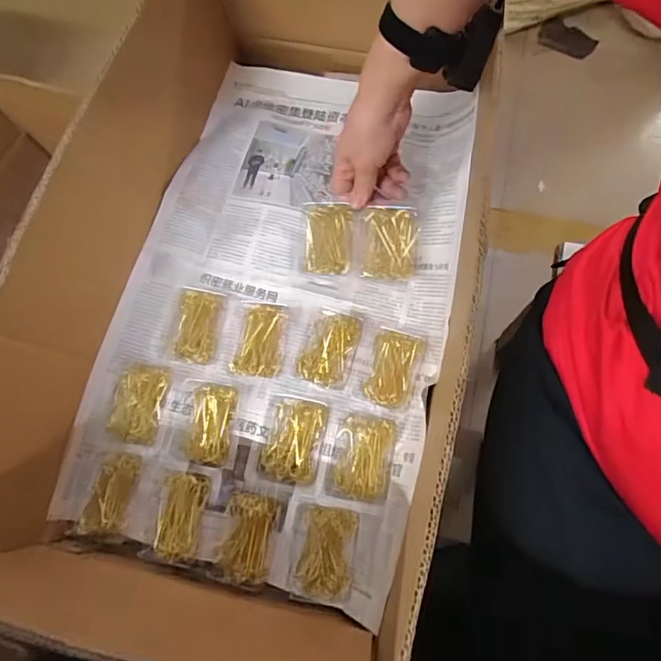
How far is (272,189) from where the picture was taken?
1.942ft

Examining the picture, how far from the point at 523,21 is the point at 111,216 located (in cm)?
116.9

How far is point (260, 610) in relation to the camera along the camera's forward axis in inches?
18.30

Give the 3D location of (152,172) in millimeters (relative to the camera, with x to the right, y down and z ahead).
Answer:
(-202, -183, 585)

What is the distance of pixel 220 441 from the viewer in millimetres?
542

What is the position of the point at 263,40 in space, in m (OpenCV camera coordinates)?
(-0.085, -0.368, 0.621)

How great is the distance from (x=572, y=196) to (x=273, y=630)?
3.466 feet

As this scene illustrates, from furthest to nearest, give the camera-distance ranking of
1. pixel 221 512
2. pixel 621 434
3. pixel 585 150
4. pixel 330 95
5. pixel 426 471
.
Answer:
1. pixel 585 150
2. pixel 330 95
3. pixel 221 512
4. pixel 426 471
5. pixel 621 434

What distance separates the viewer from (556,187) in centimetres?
112.6

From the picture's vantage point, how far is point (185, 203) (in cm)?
58.7

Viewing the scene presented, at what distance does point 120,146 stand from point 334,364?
30.9 centimetres

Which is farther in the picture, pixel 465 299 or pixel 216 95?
pixel 216 95

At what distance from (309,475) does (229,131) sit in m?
0.41

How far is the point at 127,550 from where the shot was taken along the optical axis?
0.54m

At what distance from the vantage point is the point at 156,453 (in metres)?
0.54

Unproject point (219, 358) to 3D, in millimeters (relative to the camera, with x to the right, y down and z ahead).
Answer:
(-116, 25, 565)

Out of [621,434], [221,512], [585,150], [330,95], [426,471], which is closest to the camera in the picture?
[621,434]

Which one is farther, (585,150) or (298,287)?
(585,150)

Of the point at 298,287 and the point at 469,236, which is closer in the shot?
the point at 469,236

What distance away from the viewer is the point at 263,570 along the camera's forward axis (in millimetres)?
507

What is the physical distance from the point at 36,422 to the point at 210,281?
8.08 inches

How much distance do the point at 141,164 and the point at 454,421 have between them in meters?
0.43

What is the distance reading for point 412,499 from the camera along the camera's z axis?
1.554 feet
